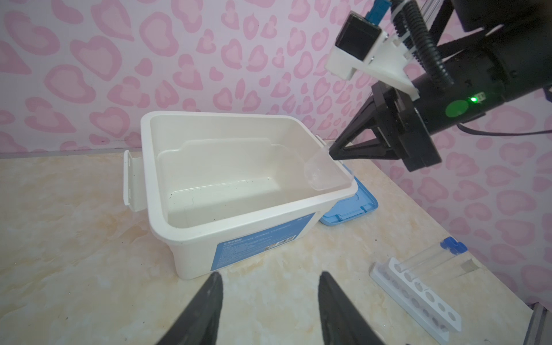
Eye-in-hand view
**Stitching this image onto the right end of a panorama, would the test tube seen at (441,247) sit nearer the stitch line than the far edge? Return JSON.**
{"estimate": "no"}

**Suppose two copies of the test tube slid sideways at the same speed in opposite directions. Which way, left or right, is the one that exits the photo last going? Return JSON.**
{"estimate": "left"}

